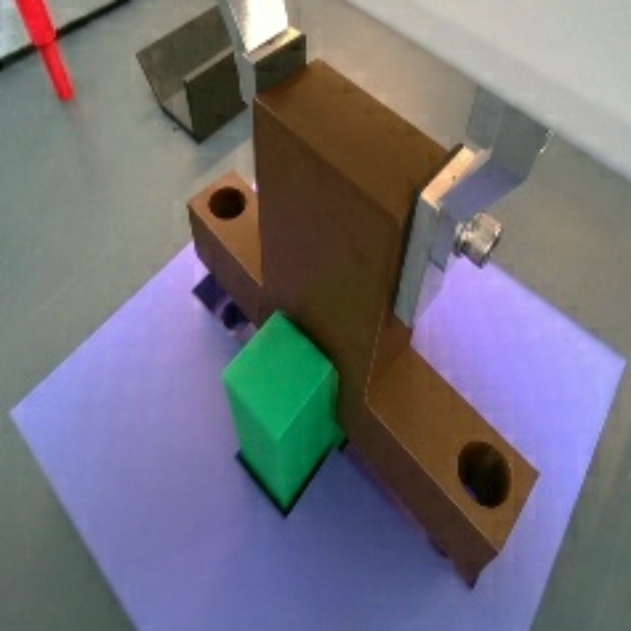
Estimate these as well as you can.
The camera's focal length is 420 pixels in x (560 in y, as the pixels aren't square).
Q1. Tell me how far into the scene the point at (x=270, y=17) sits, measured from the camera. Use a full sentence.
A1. The distance between the camera and the point at (x=270, y=17) comes out to 13.8 centimeters.

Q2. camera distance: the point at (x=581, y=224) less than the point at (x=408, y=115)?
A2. yep

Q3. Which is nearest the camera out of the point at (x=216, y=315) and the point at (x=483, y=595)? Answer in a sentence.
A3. Of the point at (x=483, y=595) and the point at (x=216, y=315), the one nearer the lens is the point at (x=483, y=595).

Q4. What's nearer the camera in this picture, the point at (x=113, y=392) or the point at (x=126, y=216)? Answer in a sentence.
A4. Weighing the point at (x=113, y=392) against the point at (x=126, y=216) for camera distance, the nearer is the point at (x=113, y=392).

